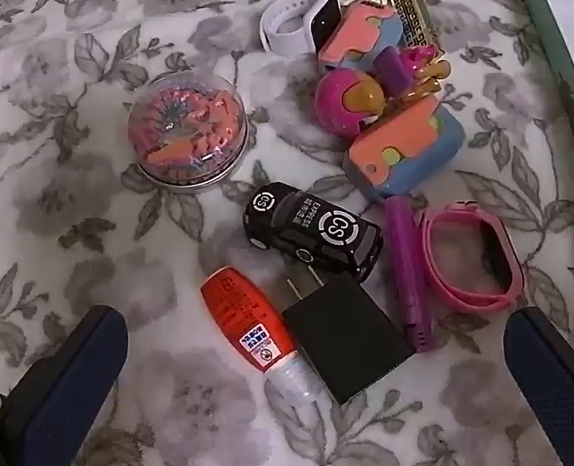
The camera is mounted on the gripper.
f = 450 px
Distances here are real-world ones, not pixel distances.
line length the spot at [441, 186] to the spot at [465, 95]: 7.5 cm
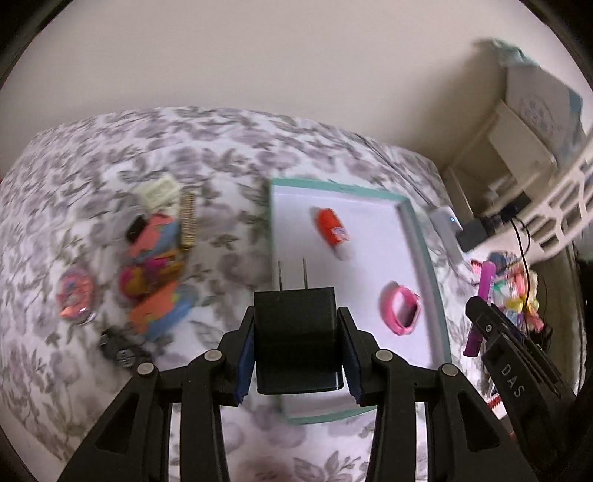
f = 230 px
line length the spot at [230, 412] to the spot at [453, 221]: 46.4 cm
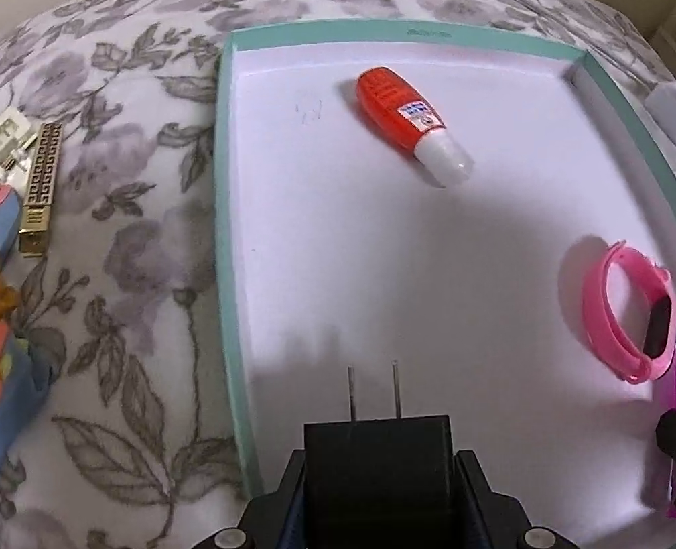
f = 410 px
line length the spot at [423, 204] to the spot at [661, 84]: 25.5 cm
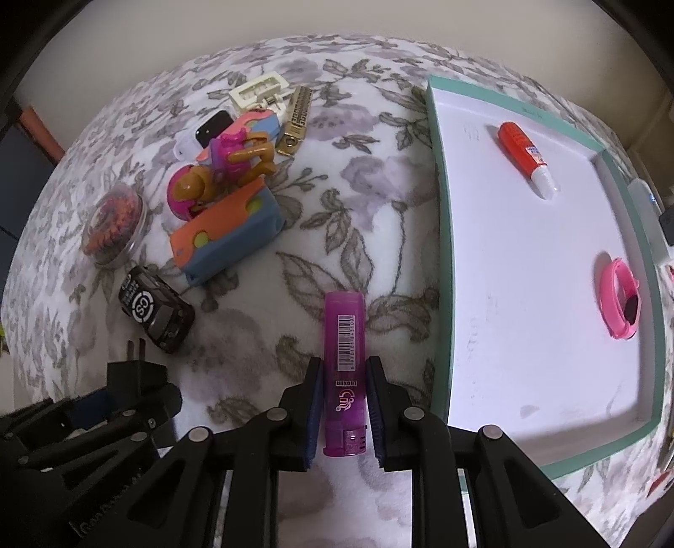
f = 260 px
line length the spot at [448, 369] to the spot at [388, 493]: 7.6 cm
